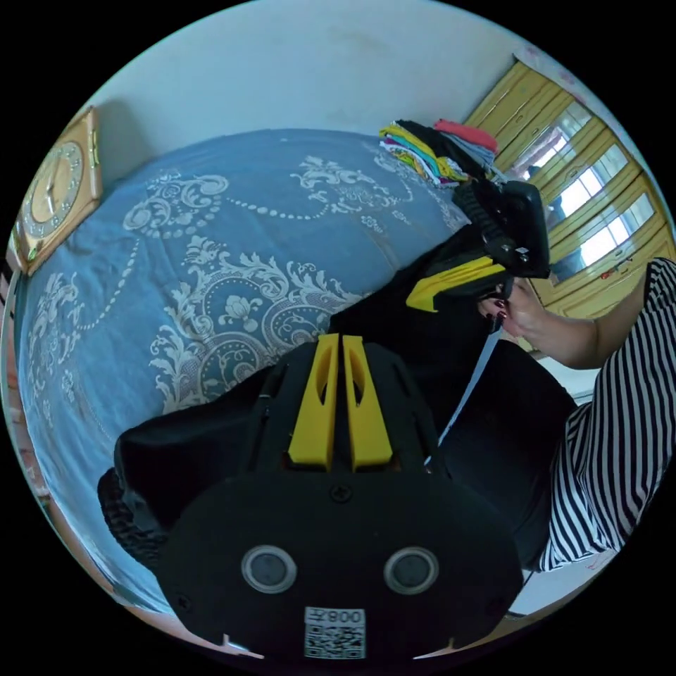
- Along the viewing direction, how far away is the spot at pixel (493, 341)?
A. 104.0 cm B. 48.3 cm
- B. 48.3 cm
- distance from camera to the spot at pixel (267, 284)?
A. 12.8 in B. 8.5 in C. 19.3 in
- A. 12.8 in
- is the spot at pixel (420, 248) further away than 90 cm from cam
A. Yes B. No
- B. No
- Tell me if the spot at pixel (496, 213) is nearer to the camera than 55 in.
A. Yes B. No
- A. Yes
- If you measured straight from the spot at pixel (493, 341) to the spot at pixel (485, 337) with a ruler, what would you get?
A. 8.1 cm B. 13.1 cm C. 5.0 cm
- A. 8.1 cm
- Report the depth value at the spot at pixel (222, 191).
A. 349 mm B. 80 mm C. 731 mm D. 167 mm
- A. 349 mm
